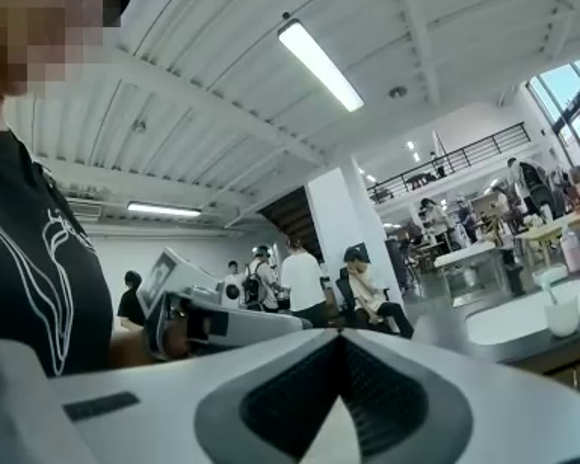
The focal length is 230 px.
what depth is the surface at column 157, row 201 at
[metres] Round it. Depth: 3.35 metres.
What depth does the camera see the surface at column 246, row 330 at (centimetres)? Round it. About 16 centimetres.
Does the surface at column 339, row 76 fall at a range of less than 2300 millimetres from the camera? yep
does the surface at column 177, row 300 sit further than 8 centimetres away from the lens yep
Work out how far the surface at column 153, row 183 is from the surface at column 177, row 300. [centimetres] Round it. It comes to 329 centimetres.
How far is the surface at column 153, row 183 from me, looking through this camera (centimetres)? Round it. Maybe 289 centimetres.
